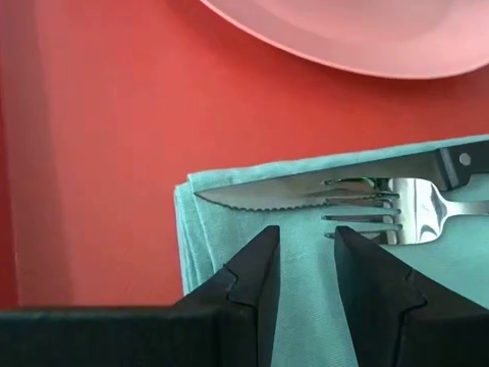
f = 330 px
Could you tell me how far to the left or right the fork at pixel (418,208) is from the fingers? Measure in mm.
right 49
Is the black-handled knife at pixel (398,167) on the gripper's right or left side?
right
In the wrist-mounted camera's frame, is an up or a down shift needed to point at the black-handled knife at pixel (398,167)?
up
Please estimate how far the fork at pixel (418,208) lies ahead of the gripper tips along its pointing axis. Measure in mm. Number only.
35
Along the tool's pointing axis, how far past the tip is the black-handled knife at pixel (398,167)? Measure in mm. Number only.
43
